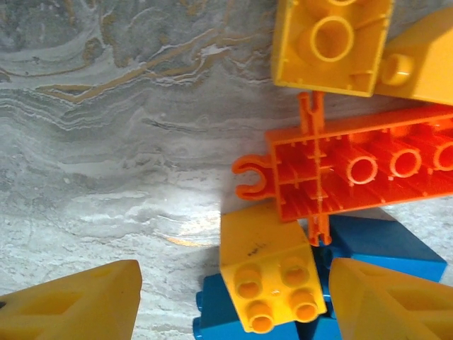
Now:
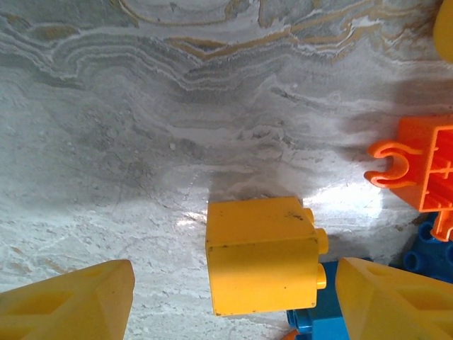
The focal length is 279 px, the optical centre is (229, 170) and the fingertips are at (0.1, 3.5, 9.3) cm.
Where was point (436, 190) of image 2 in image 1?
[294, 199]
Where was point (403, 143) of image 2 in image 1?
[256, 158]
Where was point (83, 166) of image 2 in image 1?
out of view
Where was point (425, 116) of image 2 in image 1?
[285, 129]
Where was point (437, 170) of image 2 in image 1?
[286, 181]
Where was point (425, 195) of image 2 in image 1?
[281, 206]
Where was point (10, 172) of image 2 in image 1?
out of view
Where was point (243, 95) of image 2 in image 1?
[117, 128]
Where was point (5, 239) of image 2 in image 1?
out of view
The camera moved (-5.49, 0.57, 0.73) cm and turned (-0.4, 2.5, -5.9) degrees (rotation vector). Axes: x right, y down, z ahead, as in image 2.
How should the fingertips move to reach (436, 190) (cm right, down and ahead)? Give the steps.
In image 1: (294, 199)
Lens distortion: small
Corrected for the turn = (294, 199) rotated by (0.4, -2.5, 5.9) degrees = (278, 203)
Disparity in x = 278 - 436 = -158 px
Pixels from centre = 278 - 229 = 49 px
Depth = (focal length * move right - pixels from centre * move ahead) / disparity = (279 * (-5.49) - 49 * 0.73) / (-158) = (-1531.71 - 35.77) / (-158) = -1567.48 / (-158) = 9.9 cm
Right of the camera = (x - centre x) * depth / focal length = (436 - 229) * 9.9 / 279 = 7.3 cm
Down from the camera = (y - centre y) * depth / focal length = (190 - 170) * 9.9 / 279 = 0.7 cm
Offset = (right, down, depth) - fingertips = (7.3, 0.7, 9.9) - (0.1, 3.5, 9.3) = (7.2, -2.8, 0.6) cm
Would closing now pinch that exact spot? no
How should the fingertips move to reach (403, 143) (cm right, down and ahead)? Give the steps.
In image 1: (256, 158)
Lens distortion: small
Corrected for the turn = (256, 158) rotated by (0.4, -2.5, 5.9) degrees = (245, 158)
Disparity in x = 245 - 403 = -158 px
Pixels from centre = 245 - 229 = 16 px
Depth = (focal length * move right - pixels from centre * move ahead) / disparity = (279 * (-5.49) - 16 * 0.73) / (-158) = (-1531.71 - 11.68) / (-158) = -1543.39 / (-158) = 9.8 cm
Right of the camera = (x - centre x) * depth / focal length = (403 - 229) * 9.8 / 279 = 6.1 cm
Down from the camera = (y - centre y) * depth / focal length = (143 - 170) * 9.8 / 279 = -0.9 cm
Offset = (right, down, depth) - fingertips = (6.1, -0.9, 9.8) - (0.1, 3.5, 9.3) = (6.0, -4.4, 0.5) cm
Would closing now pinch that exact spot? no
